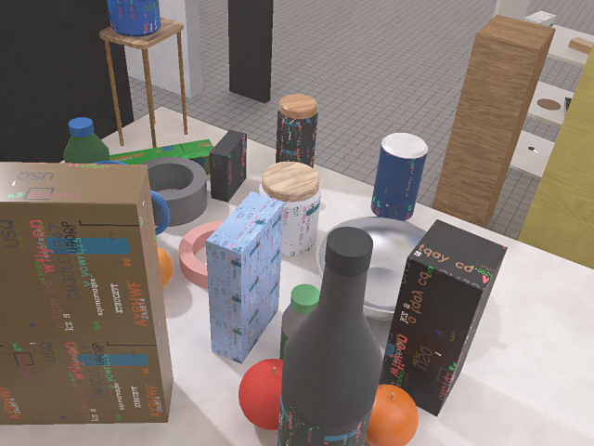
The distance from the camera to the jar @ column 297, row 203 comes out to 748 mm.
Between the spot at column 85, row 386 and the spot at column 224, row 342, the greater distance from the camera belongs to the spot at column 224, row 342.
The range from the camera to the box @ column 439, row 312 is 541 mm.
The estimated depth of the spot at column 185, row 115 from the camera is 1020 mm.
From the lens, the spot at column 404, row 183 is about 829 mm away.
